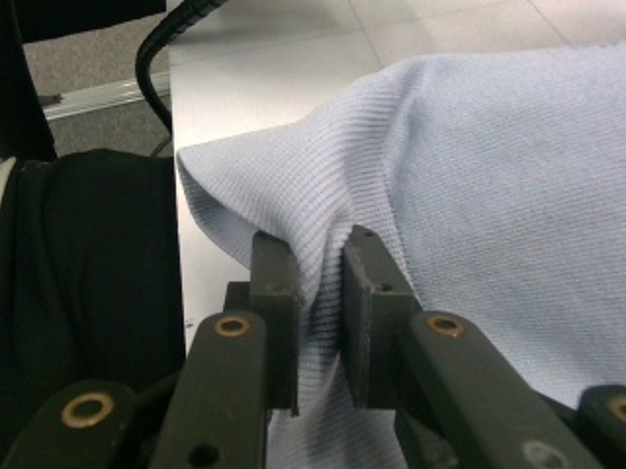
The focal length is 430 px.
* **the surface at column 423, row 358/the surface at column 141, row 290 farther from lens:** The surface at column 141, row 290.
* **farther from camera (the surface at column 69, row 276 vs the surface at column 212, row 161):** The surface at column 69, row 276.
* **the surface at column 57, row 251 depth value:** 0.252 m.
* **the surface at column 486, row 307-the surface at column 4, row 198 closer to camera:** The surface at column 486, row 307.
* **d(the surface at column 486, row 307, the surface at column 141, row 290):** 0.192 m.
